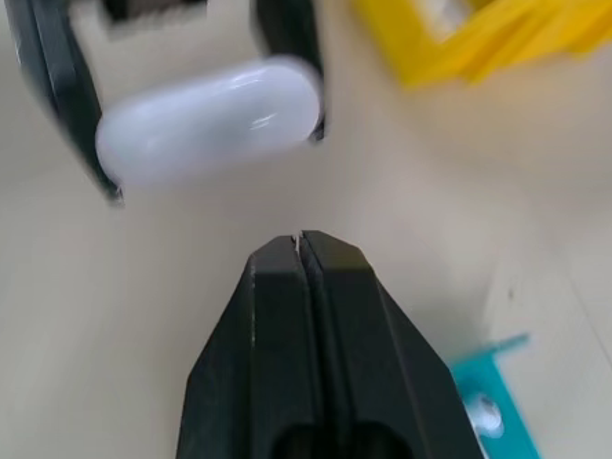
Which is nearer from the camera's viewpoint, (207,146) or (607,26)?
(207,146)

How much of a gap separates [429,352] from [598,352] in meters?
0.263

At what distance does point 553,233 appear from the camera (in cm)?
31.1

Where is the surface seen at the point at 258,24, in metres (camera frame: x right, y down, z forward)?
(-0.017, -0.072, 0.187)

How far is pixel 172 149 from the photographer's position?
0.433 feet

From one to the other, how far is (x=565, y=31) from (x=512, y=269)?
158 millimetres

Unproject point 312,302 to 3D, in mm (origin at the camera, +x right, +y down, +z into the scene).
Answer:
(1, 10, 72)

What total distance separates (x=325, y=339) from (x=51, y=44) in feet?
0.381

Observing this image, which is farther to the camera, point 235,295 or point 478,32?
point 478,32

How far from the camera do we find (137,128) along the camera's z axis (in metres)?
0.128

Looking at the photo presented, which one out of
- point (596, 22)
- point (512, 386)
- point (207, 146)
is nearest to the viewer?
point (207, 146)

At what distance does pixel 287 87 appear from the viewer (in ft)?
0.437

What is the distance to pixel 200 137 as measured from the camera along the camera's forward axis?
0.133 meters

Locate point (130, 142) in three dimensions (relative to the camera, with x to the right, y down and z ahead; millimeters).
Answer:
(-42, -21, 129)

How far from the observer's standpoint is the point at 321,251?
0.268ft

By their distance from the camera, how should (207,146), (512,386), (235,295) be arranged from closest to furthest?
1. (235,295)
2. (207,146)
3. (512,386)

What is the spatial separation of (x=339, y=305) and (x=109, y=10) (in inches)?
5.74

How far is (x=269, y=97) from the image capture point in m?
0.133

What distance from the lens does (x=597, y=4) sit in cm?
32.0

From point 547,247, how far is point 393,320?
0.266 meters

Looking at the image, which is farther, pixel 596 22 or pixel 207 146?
pixel 596 22

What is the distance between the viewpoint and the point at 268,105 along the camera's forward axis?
0.133 metres

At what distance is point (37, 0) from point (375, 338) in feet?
0.422
